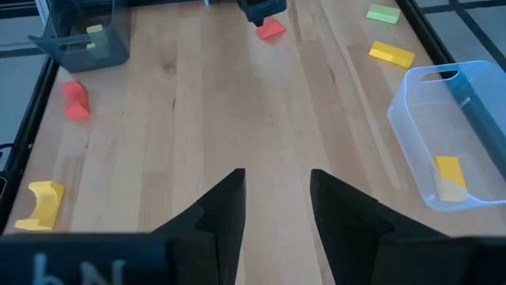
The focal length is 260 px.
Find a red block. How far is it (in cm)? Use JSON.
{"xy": [273, 28], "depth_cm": 52.7}
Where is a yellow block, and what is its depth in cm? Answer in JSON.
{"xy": [385, 51], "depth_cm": 47.2}
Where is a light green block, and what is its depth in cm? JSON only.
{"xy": [385, 14], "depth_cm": 52.2}
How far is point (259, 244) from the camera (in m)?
0.34
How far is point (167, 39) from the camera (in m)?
0.52
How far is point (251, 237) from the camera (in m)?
0.34
